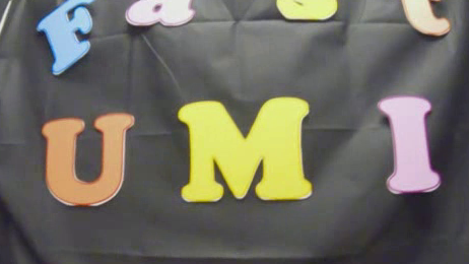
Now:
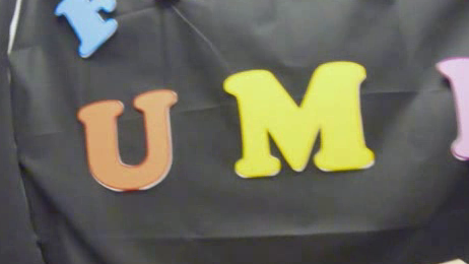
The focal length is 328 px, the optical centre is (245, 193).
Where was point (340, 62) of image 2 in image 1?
[287, 98]
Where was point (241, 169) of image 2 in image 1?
[186, 193]
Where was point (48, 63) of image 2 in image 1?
[22, 76]
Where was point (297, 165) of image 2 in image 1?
[239, 192]
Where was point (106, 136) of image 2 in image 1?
[65, 152]
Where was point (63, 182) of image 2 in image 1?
[20, 192]
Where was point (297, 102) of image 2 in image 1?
[244, 133]
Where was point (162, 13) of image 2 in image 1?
[132, 40]
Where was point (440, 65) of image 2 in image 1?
[381, 103]
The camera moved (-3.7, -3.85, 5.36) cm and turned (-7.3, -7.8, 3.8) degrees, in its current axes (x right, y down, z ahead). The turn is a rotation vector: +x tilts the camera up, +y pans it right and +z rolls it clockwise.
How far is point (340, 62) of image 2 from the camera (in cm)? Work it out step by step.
Match in image 1: (287, 98)
Lens distortion: too large to triangulate
Estimated depth ~ 74.3 cm
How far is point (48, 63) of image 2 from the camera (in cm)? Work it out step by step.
Match in image 1: (22, 76)
Lens distortion: too large to triangulate
Estimated depth ~ 91.1 cm
